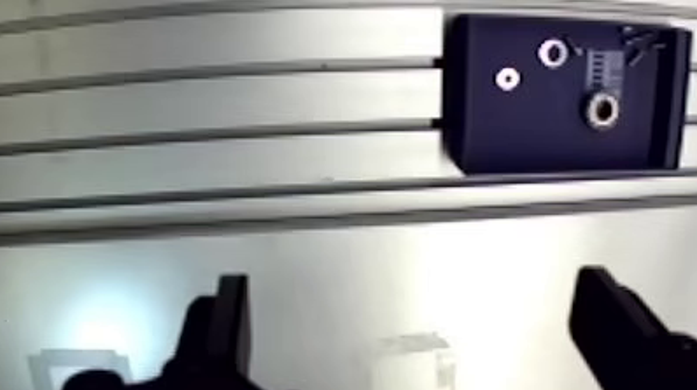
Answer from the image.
The camera is separated from the dark tray at (477, 137) by 0.541 meters.
As far as I can tell, the spot at (440, 196) is 0.563 meters from the camera.
The vector from the spot at (410, 336) to the dark tray at (477, 137) has a length of 0.188 meters.
Taking depth into account, the spot at (440, 196) and the spot at (689, 88) are 0.260 meters apart.
Relative to the camera, the spot at (577, 130) sits at a depth of 0.551 meters.
The 3D distance between the spot at (53, 69) and the spot at (577, 130) comes to 0.432 meters.
The spot at (410, 336) sits 0.594 meters from the camera.
